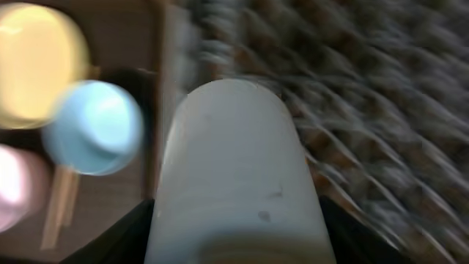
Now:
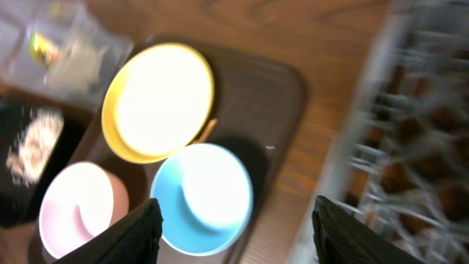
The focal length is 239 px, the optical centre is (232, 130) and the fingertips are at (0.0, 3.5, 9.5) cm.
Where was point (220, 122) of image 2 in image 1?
[102, 67]
